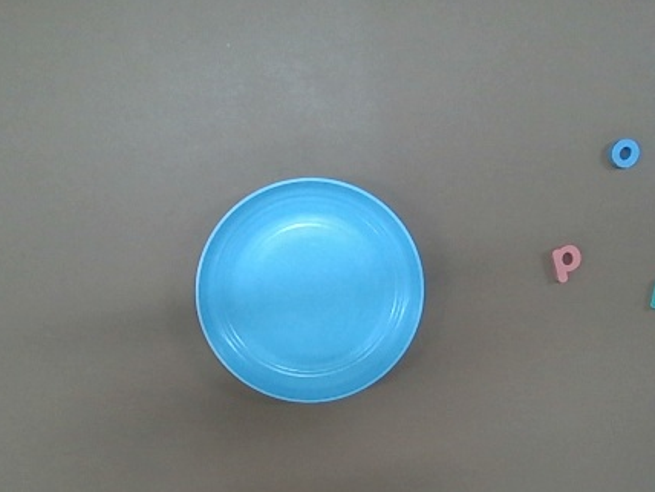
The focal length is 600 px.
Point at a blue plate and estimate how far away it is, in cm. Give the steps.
Location: (308, 293)
Opposite edges: (196, 290), (423, 290)
Apparent size = 423 - 196 = 227 px
Physical size ≈ 19.6 cm
Depth = focal length * physical size / apparent size = 600 * 19.6 / 227 = 51.8 cm
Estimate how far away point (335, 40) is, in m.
0.49
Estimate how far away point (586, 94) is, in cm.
51.3
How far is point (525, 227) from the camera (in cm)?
53.7
